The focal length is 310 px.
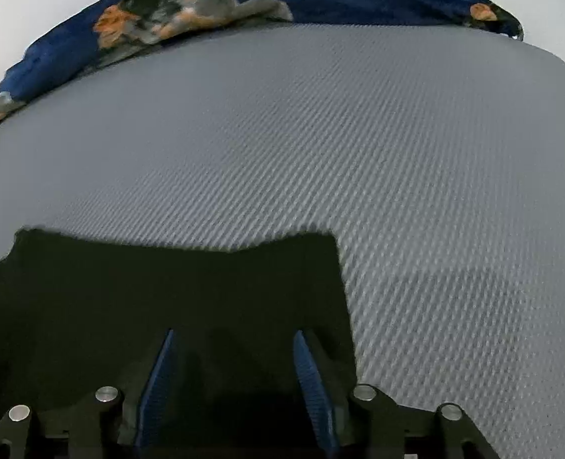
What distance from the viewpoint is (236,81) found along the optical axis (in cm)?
28.0

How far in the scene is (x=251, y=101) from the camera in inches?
10.08

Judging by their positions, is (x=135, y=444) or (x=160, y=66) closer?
(x=135, y=444)

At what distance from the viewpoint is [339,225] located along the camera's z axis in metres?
0.178

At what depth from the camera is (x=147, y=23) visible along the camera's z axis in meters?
0.335

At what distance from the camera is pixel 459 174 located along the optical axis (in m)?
0.187

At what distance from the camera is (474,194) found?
17.8 centimetres

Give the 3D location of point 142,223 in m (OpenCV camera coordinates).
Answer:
(-0.098, -0.006, 0.201)

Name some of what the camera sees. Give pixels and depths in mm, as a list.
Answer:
- grey mattress [387,166]: 198 mm

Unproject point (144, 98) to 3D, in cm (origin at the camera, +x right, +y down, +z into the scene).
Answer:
(-14.8, -15.2, 29.8)

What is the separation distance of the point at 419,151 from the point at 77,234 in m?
0.268

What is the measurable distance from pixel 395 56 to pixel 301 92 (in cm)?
12.5

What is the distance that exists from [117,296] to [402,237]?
172mm

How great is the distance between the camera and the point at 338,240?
17.3 centimetres

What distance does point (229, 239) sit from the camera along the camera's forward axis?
0.183 m

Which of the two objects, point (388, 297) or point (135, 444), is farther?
point (388, 297)

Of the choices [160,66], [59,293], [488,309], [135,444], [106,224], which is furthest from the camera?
[160,66]

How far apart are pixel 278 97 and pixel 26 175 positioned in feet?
1.017
